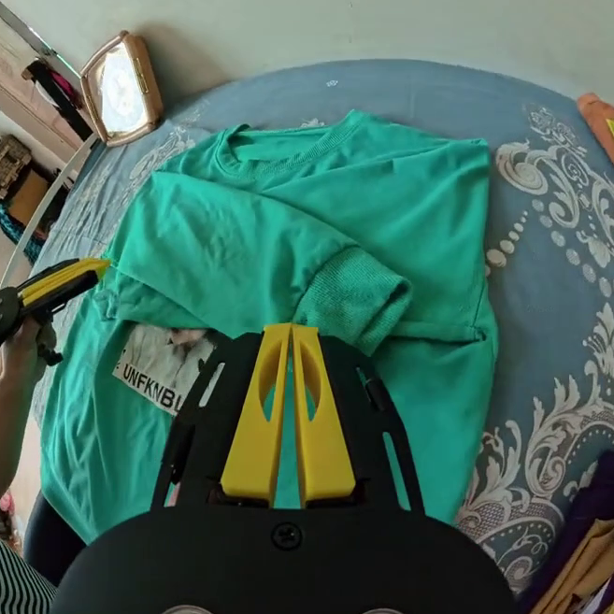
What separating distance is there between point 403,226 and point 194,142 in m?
0.520

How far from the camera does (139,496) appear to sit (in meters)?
0.224

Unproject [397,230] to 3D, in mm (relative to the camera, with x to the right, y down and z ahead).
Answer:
(93, -79, 256)

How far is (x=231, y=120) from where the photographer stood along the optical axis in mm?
488

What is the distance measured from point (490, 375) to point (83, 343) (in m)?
0.592

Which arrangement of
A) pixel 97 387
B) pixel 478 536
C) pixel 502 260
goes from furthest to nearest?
1. pixel 97 387
2. pixel 502 260
3. pixel 478 536

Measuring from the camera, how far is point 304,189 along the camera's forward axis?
318 mm

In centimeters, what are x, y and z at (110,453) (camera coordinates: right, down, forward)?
(-26.9, 19.5, 25.8)

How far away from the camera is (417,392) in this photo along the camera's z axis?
0.625ft

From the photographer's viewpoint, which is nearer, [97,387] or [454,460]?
[454,460]

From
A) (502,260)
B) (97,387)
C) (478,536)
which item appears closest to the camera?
(478,536)

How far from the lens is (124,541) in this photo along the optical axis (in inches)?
1.24

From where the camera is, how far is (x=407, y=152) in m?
0.290

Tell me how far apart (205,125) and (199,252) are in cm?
43.0

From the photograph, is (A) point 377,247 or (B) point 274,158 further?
(B) point 274,158

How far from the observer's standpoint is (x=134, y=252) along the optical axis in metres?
0.371

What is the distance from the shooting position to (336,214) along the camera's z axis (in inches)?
11.37

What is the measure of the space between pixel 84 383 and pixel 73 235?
0.567 metres

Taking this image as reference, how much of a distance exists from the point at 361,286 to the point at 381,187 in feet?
0.456

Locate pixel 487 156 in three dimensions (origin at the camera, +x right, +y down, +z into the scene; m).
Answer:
(0.219, -0.186, 0.249)

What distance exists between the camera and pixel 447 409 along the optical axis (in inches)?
6.93

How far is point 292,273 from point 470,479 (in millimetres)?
241

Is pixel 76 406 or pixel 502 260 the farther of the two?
pixel 76 406
